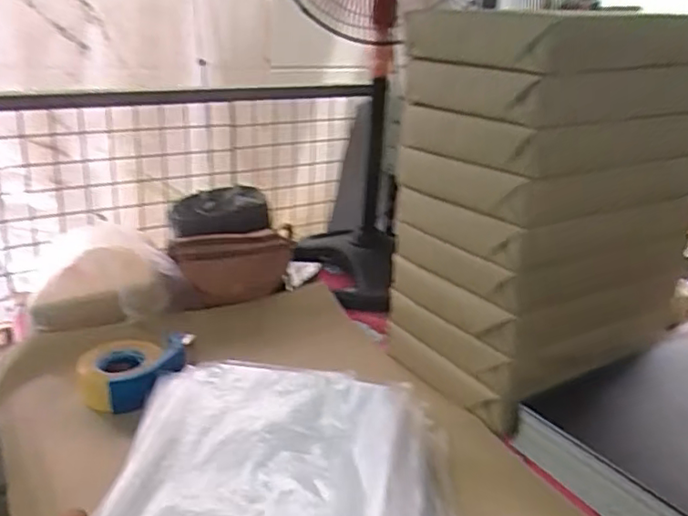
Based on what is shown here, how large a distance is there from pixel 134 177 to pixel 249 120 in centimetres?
29.0

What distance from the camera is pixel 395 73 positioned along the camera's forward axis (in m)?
1.325

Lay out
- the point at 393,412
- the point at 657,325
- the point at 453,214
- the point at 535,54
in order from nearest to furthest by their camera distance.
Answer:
1. the point at 535,54
2. the point at 393,412
3. the point at 453,214
4. the point at 657,325

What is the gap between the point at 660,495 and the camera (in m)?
0.693

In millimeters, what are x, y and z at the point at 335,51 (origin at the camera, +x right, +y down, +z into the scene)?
(-39, -936, 2652)

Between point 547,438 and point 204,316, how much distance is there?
23.93 inches

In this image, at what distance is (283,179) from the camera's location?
144.0 cm

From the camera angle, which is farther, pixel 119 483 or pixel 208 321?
pixel 208 321

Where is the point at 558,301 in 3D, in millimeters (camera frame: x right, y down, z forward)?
(294, 59, 838)

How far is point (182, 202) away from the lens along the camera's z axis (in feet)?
4.174

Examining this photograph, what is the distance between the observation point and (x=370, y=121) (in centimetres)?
144.5

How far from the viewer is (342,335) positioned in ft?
3.627

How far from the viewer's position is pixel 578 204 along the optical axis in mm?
790

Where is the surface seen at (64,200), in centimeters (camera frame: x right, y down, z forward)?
(-57.3, -11.8, 117.2)

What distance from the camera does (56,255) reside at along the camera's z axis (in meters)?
1.168

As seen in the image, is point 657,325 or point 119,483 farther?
point 657,325

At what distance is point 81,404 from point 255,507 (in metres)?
0.368

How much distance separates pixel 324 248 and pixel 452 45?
2.079ft

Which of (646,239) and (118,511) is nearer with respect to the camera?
(118,511)

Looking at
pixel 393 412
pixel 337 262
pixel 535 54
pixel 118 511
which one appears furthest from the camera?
pixel 337 262

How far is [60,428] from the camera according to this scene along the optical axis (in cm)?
82.9

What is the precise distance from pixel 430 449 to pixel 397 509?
0.676ft

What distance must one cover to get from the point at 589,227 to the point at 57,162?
0.968m
